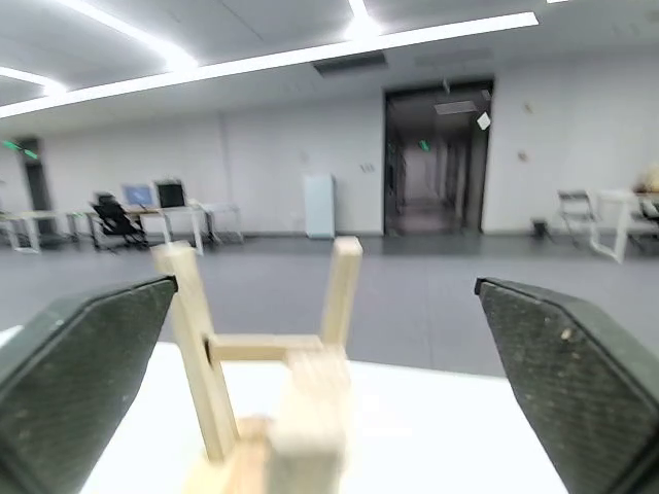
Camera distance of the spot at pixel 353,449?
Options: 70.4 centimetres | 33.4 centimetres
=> 33.4 centimetres
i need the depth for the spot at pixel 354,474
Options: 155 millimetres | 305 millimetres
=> 305 millimetres
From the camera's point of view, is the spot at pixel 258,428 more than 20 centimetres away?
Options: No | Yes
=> Yes
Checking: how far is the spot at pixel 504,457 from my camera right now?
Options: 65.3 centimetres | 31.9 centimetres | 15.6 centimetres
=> 31.9 centimetres
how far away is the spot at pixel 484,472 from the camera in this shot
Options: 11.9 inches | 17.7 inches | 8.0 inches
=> 11.9 inches
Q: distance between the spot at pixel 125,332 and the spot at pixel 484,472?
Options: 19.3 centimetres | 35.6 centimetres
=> 35.6 centimetres
